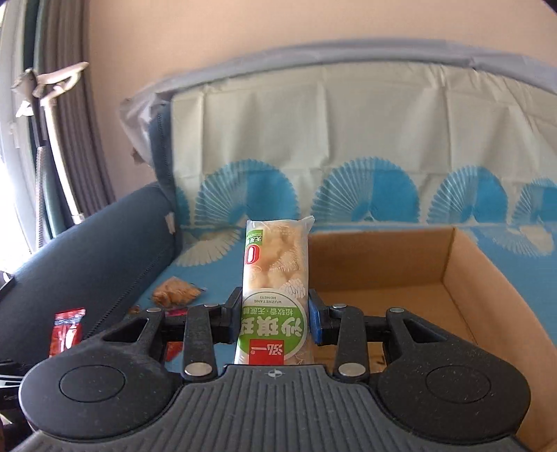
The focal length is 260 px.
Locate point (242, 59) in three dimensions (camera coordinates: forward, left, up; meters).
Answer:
(0.573, 0.086, 0.456)

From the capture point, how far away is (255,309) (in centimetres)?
12.6

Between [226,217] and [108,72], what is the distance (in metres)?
0.818

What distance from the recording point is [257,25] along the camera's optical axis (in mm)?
616

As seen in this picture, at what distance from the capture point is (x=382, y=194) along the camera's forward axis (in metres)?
0.572

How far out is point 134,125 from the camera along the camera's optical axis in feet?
2.244

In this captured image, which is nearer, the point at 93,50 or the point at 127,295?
the point at 127,295

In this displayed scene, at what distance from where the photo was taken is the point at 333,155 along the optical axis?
0.571 metres

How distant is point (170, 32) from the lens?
2.136 feet

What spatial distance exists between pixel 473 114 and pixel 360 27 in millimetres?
411

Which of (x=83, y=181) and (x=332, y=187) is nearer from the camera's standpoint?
(x=332, y=187)

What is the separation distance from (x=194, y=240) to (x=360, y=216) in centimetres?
42.5

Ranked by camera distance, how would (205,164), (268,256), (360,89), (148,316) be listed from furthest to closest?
1. (205,164)
2. (360,89)
3. (268,256)
4. (148,316)

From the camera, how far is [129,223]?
0.498 m

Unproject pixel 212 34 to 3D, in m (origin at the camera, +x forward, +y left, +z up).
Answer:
(0.645, 0.203, 0.642)

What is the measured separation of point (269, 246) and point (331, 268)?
9.96 inches

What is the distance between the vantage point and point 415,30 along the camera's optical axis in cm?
52.8

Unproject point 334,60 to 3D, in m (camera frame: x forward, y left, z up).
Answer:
(0.523, -0.144, 0.419)

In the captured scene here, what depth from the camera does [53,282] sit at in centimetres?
29.2

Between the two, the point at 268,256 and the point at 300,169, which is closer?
the point at 268,256

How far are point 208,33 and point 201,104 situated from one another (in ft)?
1.062

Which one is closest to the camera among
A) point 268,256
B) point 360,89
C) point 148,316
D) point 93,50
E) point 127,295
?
point 148,316

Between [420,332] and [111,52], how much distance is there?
1.197 metres
